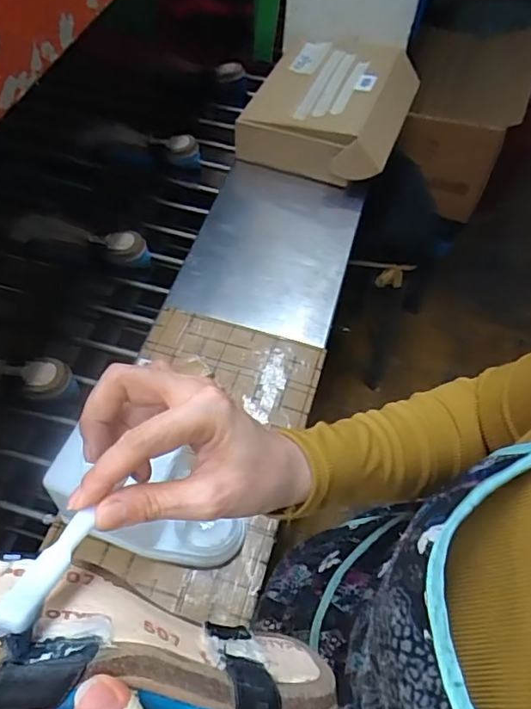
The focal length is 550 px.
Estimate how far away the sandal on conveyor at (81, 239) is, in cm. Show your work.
Edges: (10, 231), (149, 250)
Real size ≈ 21.6 cm
Size in pixels = √((149 - 10)² + (250 - 231)²) = 140 px
Distance from the camera = focal length × real size / size in pixels = 550 × 21.6 / 140 = 84.9 cm
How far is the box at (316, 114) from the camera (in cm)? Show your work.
Edges: (239, 115), (408, 114)
Real size ≈ 29.3 cm
Size in pixels = √((408 - 239)² + (115 - 114)²) = 169 px
Distance from the camera = focal length × real size / size in pixels = 550 × 29.3 / 169 = 95.4 cm
